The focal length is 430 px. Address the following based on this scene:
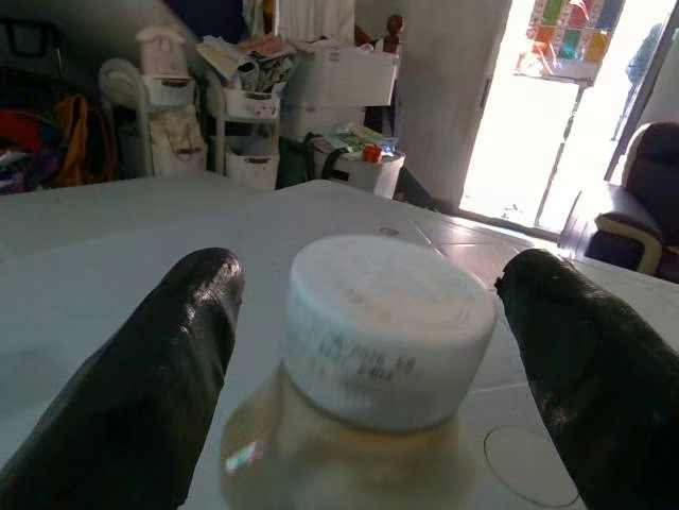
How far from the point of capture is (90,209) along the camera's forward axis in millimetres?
919

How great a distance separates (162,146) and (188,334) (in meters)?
1.24

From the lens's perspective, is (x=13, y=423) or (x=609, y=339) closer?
(x=609, y=339)

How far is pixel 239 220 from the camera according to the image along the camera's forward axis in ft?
1.59

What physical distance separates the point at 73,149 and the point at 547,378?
124.0 centimetres

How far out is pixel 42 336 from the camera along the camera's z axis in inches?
10.43

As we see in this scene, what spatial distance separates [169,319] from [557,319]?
69 millimetres

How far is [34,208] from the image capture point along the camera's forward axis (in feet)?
2.94

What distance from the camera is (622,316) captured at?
0.235 ft

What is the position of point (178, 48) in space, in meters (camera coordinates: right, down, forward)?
(-0.438, -0.542, 1.154)

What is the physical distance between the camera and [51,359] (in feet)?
0.81

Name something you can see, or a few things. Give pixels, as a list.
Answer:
- white-capped bottle [386,330]

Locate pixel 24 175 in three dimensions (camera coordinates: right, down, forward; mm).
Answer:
(-743, -173, 1005)

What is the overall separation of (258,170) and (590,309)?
1237mm

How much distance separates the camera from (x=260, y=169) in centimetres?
125.4

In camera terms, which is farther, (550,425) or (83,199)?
(83,199)

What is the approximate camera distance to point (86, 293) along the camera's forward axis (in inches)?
12.26

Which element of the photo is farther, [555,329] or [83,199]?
[83,199]
